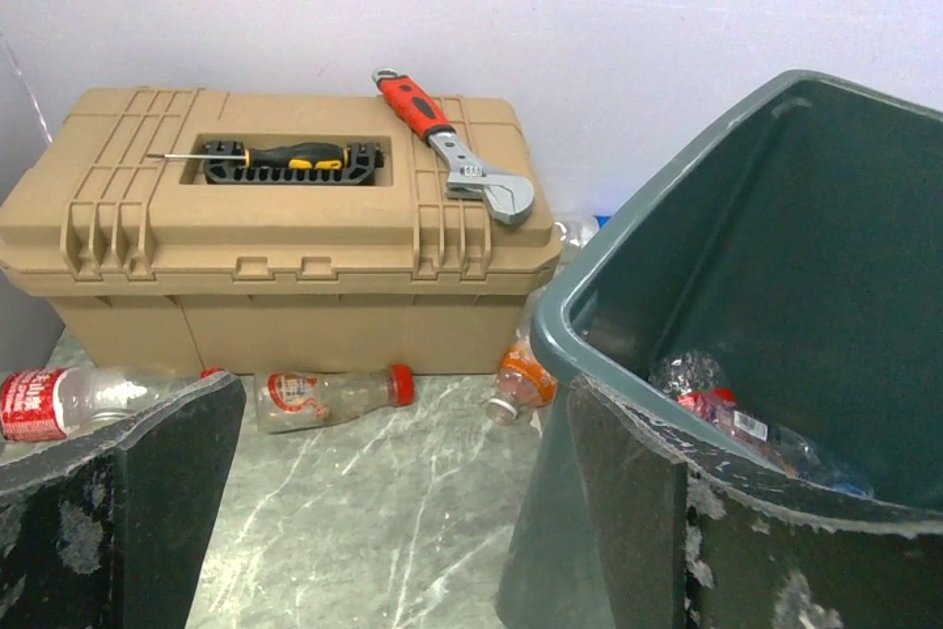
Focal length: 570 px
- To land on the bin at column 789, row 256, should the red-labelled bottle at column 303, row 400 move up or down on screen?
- up
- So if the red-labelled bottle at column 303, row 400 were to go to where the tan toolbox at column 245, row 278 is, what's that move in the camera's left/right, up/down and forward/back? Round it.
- 3 centimeters to the left, 10 centimeters up, 7 centimeters back
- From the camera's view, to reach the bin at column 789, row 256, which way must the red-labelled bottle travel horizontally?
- right
